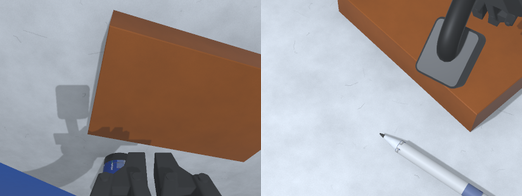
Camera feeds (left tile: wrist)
Q1. Find the depth of the box seen at [188, 92]. I need it in inches. Answer in JSON.
A1. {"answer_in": 7.8}

Q2. Can you tell if the spot at pixel [90, 152] is closer to the camera than the spot at pixel [16, 51]? Answer in JSON.
A2. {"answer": false}

Q3. What's the depth of the spot at pixel [12, 166] in this frame (inches)? Answer in JSON.
A3. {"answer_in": 15.9}

Q4. depth from camera for the spot at pixel [119, 96]
I need it in inches. Answer in JSON.
A4. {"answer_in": 8.0}

